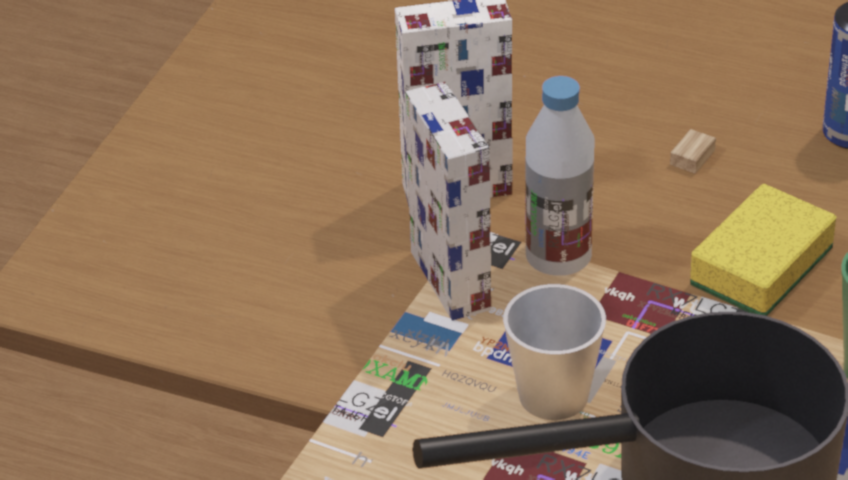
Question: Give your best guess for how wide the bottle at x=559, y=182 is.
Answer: Approximately 0.06 meters.

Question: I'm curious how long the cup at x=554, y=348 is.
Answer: Approximately 0.10 meters.

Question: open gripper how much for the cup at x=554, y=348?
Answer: Approximately 0.07 meters.

